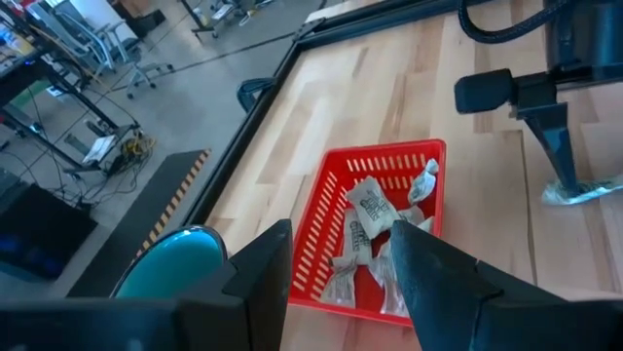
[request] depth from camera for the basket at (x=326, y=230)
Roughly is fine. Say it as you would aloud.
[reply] twenty-nine centimetres
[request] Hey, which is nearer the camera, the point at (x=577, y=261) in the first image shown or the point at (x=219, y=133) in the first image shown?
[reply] the point at (x=577, y=261) in the first image shown
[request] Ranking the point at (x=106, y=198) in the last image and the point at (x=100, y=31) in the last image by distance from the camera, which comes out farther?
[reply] the point at (x=100, y=31) in the last image
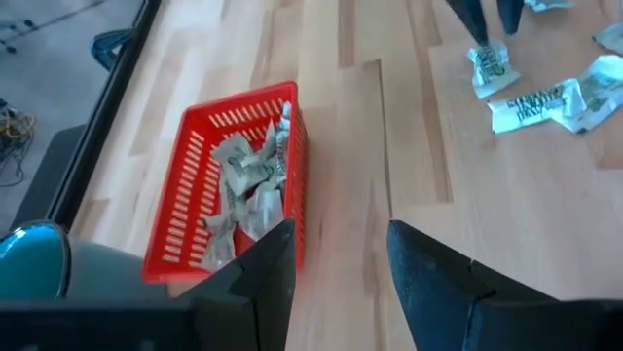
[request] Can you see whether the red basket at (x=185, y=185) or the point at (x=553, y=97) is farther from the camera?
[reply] the red basket at (x=185, y=185)
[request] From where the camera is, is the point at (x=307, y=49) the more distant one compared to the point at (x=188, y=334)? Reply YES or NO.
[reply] YES
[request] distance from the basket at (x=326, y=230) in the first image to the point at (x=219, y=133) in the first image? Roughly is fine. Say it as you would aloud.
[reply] two hundred twenty-seven centimetres
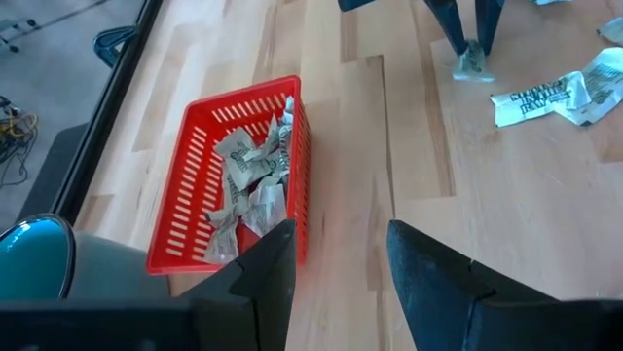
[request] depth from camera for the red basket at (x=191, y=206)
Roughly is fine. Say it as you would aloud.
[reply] twenty-six centimetres
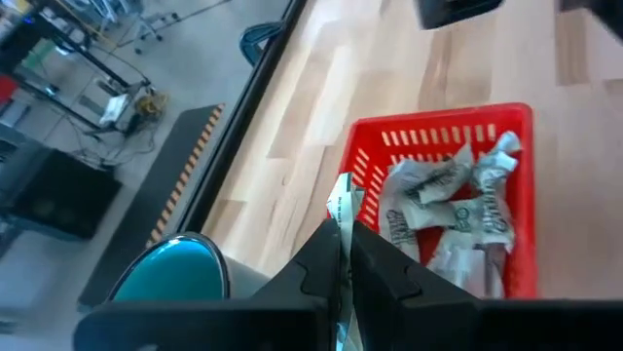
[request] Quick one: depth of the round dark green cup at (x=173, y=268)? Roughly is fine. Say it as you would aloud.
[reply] twenty-two centimetres
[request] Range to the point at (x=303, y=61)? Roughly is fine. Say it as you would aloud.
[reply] forty-two centimetres
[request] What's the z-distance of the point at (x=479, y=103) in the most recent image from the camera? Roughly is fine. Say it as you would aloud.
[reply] twenty-six centimetres
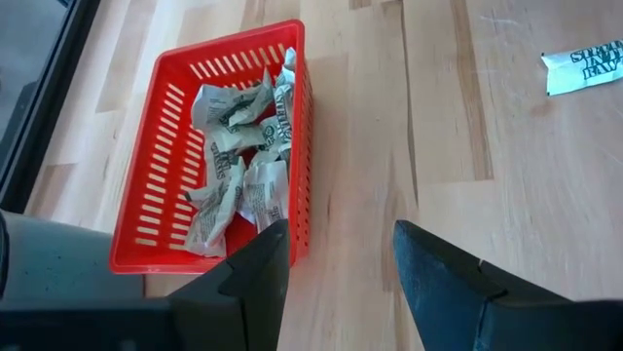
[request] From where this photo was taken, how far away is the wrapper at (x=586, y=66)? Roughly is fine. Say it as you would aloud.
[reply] eighteen centimetres
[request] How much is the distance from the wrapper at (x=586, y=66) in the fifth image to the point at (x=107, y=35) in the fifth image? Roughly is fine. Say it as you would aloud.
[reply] forty-four centimetres
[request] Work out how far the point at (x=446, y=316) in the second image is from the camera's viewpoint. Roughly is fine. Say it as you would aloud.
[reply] seven centimetres
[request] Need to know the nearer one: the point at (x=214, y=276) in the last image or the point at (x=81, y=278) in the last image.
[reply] the point at (x=214, y=276) in the last image
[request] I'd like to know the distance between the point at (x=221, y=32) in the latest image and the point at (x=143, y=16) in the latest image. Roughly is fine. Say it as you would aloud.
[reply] twelve centimetres
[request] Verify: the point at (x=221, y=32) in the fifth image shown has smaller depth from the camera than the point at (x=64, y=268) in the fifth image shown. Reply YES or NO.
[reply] NO
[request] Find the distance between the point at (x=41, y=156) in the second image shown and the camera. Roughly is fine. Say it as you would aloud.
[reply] two hundred ten centimetres
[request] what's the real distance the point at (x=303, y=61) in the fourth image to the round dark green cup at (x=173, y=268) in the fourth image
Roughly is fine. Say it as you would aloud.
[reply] thirty-one centimetres
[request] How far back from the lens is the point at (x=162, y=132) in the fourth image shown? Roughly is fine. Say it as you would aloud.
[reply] two hundred forty-six centimetres
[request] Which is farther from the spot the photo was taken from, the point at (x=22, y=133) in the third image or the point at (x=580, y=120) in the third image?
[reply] the point at (x=22, y=133) in the third image
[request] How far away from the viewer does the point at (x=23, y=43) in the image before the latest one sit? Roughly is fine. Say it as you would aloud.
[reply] two hundred twenty-eight centimetres
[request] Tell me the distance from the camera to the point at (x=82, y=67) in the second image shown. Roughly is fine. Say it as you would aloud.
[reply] two hundred forty-eight centimetres
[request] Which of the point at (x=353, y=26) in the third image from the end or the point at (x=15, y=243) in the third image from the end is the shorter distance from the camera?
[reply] the point at (x=15, y=243) in the third image from the end
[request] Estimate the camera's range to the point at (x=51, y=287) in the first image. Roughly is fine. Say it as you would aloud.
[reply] two hundred two centimetres
